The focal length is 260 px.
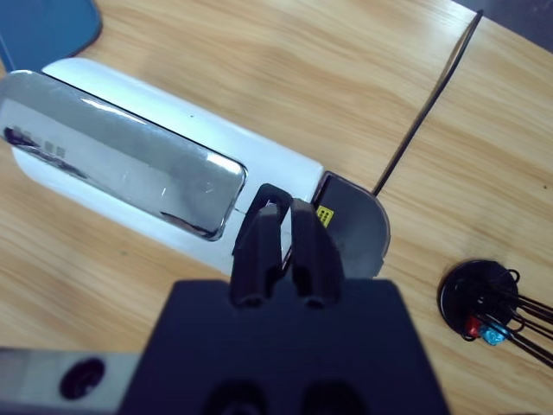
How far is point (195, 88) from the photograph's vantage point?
367mm

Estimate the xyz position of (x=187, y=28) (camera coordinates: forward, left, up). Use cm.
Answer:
(36.4, 13.8, 27.3)

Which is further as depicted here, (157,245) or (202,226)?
(157,245)

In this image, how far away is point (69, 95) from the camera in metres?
0.15

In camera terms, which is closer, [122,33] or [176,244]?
[176,244]

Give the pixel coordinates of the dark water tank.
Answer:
(354, 228)

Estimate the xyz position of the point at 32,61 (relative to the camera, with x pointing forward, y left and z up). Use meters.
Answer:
(0.372, 0.384, 0.241)

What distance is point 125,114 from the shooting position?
15.3cm

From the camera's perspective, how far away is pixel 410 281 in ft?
1.20

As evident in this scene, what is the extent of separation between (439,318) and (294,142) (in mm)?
328

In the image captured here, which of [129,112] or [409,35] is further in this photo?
[409,35]

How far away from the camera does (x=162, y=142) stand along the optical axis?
151mm

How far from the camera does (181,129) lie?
0.16 meters

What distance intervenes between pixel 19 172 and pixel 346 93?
505mm

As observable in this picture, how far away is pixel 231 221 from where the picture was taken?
150mm

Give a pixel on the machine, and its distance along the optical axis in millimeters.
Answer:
(122, 165), 152 millimeters

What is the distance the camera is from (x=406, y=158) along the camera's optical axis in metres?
0.36

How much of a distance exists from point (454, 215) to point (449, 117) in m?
0.14

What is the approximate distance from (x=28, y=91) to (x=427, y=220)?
0.42 meters
